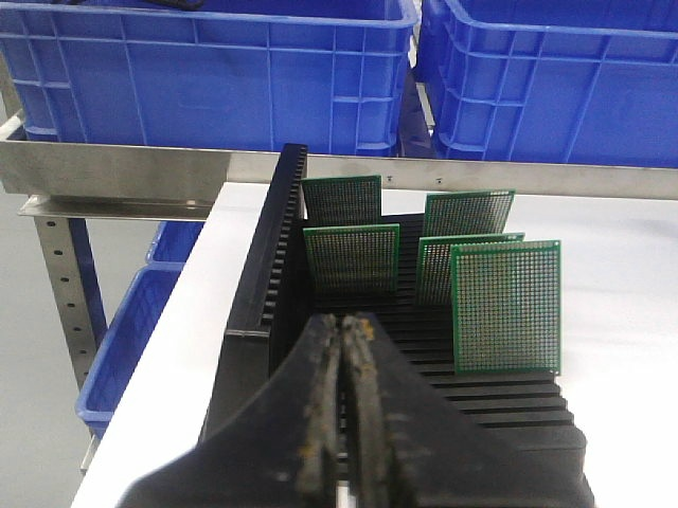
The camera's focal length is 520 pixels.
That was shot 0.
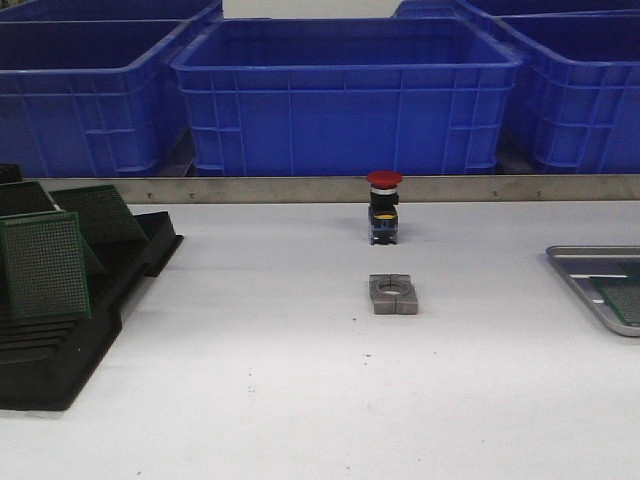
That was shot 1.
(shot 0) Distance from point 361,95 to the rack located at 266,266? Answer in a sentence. The vector from the rack located at 266,266 to point 361,95 has a length of 12.3 inches.
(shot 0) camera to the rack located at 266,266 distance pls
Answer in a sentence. The rack located at 266,266 is at a depth of 11.0 inches.
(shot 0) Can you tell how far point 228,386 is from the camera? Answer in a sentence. Point 228,386 lies at roughly 9.1 inches from the camera.
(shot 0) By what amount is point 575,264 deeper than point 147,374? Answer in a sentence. The depth gap between point 147,374 and the farther point 575,264 is 5.2 inches.
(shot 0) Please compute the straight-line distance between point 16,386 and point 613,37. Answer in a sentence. The distance separating point 16,386 and point 613,37 is roughly 54.6 inches.
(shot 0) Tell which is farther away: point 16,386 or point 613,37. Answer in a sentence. As for point 16,386 and point 613,37, the farther away is point 16,386.
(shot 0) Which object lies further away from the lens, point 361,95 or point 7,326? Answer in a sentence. Seen from the camera, of point 361,95 and point 7,326 the further one is point 7,326.
